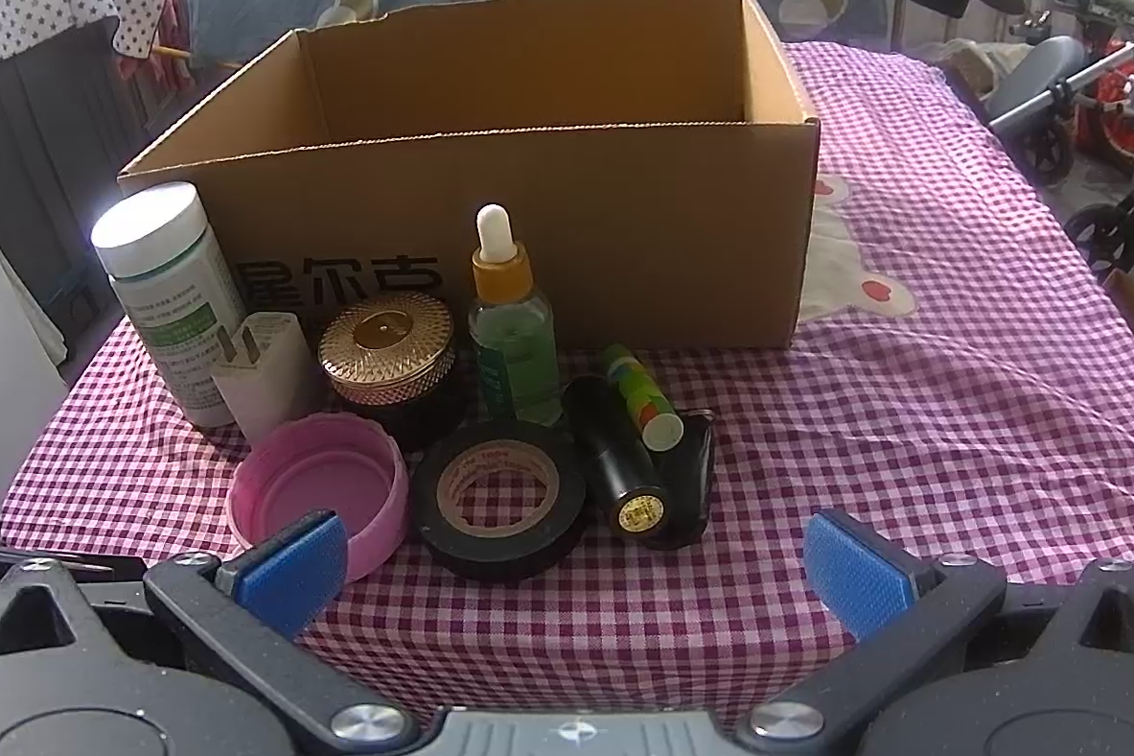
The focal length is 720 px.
Tell me if the dropper bottle at (512, 316) would slide into a 0.016 m opening without touching the sides.
Answer:
no
The cardboard box at (644, 133) is how far from the camera?
Answer:
0.24 m
